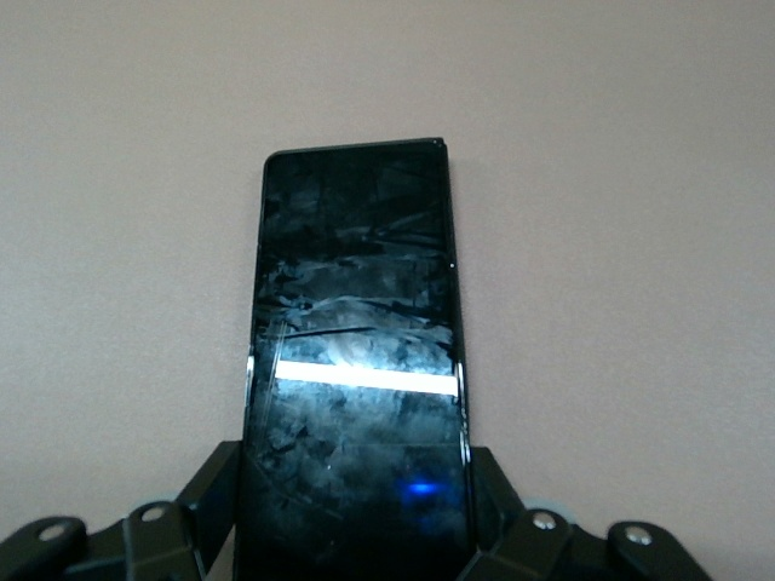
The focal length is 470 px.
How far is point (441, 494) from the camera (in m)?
0.139
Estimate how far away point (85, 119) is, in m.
0.214
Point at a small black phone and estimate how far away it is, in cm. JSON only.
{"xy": [356, 475], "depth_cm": 14.3}
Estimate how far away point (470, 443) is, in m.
0.145
